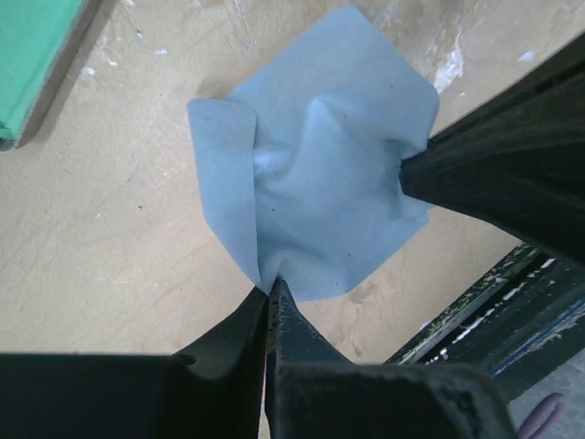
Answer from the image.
[request] Which has the larger depth value, the surface at (519, 111) or the surface at (147, 184)?
A: the surface at (519, 111)
B: the surface at (147, 184)
[reply] B
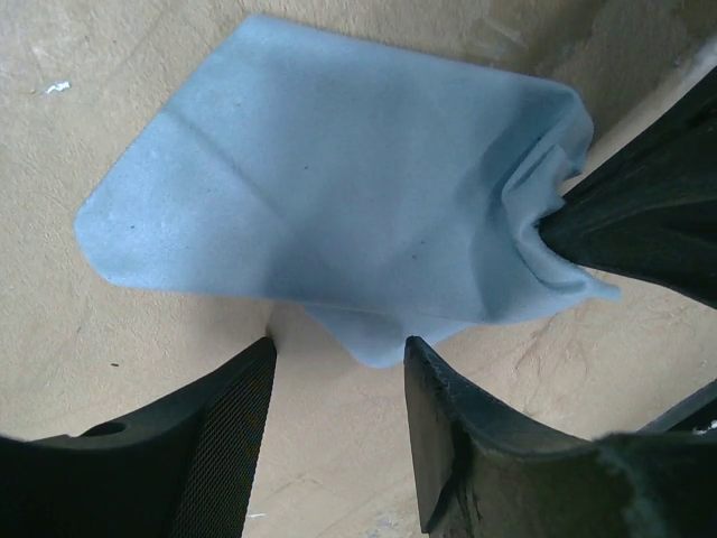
[request] Which has the larger depth value, the surface at (103, 61) or the surface at (111, 244)?
A: the surface at (111, 244)
B: the surface at (103, 61)
[reply] A
